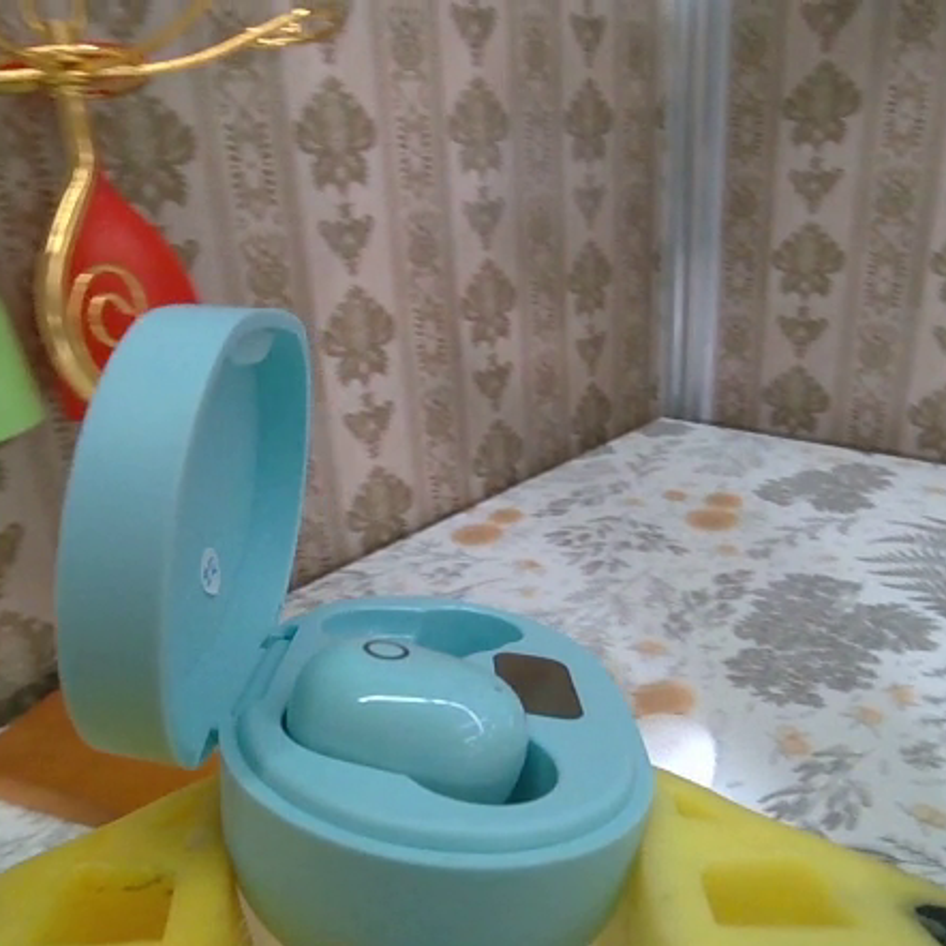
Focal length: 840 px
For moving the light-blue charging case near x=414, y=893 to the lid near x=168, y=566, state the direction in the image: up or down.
up
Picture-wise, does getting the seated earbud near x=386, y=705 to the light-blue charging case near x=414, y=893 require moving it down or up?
down
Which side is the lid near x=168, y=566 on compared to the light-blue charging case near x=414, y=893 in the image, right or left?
left
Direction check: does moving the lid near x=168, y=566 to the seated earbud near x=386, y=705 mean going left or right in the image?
right
